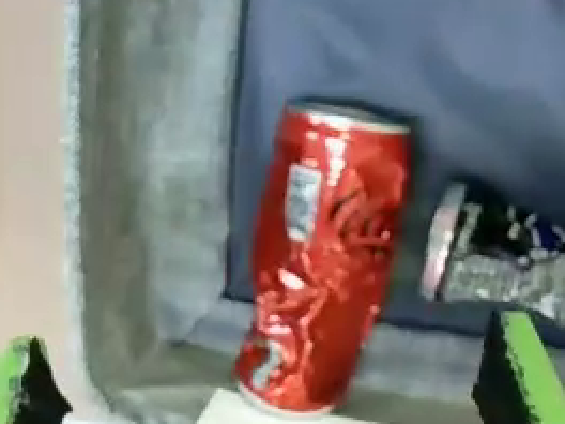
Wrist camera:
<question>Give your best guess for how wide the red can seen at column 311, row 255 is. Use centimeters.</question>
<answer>To grasp the red can seen at column 311, row 255, the gripper must open about 5.7cm.</answer>
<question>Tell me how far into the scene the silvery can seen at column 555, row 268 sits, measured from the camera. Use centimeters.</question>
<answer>The silvery can seen at column 555, row 268 appears at a camera distance of 28.3cm.</answer>
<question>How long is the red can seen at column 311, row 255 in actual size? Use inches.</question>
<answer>The longest visible dimension of the red can seen at column 311, row 255 is 4.9in.</answer>
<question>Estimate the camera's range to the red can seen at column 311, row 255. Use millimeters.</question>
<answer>The distance between the lens and the red can seen at column 311, row 255 is 302mm.</answer>
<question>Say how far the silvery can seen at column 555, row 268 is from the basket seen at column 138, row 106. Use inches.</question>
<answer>The distance separating the silvery can seen at column 555, row 268 and the basket seen at column 138, row 106 is roughly 7.0in.</answer>
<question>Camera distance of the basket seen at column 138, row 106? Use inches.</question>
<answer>Measured from the camera, the basket seen at column 138, row 106 is 12.4in away.</answer>
